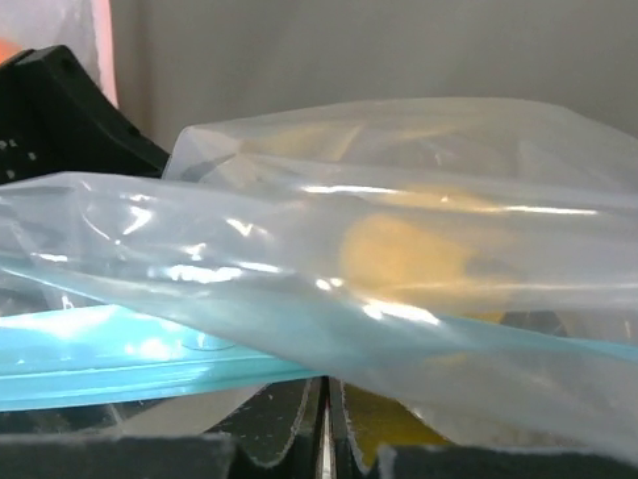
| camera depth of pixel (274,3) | 31.5 centimeters. |
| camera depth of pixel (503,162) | 21.2 centimeters. |
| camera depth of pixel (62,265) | 14.0 centimeters. |
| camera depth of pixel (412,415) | 8.5 centimeters. |
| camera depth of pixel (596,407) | 17.2 centimeters. |
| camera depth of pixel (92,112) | 19.3 centimeters. |
